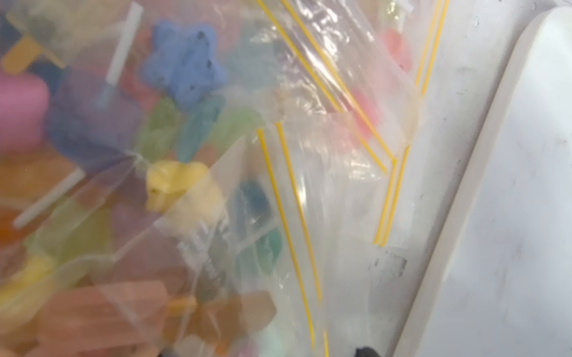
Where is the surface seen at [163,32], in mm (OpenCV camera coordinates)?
(-33, -36, 91)

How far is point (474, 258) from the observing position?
19.8 centimetres

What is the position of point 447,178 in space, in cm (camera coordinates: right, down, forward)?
(8.2, 0.0, 18.1)

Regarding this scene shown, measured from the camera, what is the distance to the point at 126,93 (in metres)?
0.089

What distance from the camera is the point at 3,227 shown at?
3.24 inches

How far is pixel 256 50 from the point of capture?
0.107m

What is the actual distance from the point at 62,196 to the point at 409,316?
0.161 metres

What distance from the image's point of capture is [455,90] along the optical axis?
0.576ft

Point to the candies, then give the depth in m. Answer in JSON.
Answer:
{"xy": [184, 66], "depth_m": 0.094}

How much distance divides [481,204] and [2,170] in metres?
0.209

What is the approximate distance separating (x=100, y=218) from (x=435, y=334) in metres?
0.175

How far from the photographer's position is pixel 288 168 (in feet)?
0.407

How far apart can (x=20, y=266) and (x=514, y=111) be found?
232 millimetres

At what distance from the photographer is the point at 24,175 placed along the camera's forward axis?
0.270ft

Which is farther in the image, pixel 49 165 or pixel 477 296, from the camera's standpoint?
pixel 477 296

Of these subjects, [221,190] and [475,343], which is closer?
[221,190]

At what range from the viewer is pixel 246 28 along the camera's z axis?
4.08 inches

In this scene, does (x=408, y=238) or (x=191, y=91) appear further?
(x=408, y=238)
